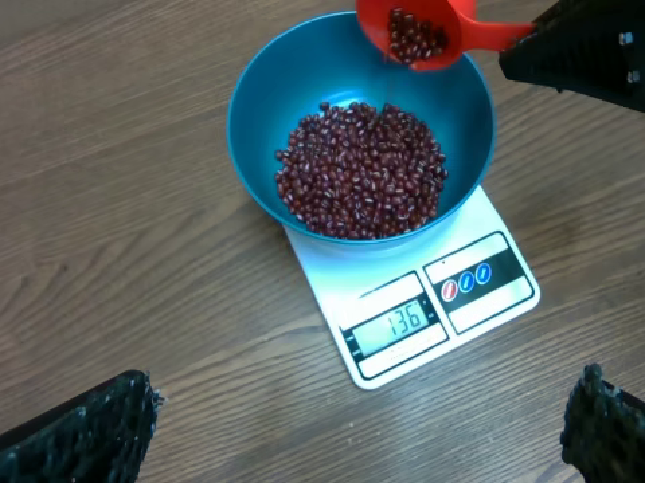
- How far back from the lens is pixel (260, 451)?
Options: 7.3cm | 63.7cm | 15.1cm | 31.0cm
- 31.0cm
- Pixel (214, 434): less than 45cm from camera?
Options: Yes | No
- Yes
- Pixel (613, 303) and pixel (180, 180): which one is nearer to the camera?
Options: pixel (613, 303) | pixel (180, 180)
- pixel (613, 303)
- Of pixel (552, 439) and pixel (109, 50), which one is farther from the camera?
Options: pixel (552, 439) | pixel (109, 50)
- pixel (109, 50)
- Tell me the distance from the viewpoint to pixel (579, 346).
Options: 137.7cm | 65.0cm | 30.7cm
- 30.7cm
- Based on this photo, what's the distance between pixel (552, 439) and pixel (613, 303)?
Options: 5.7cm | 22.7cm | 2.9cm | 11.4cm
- 11.4cm
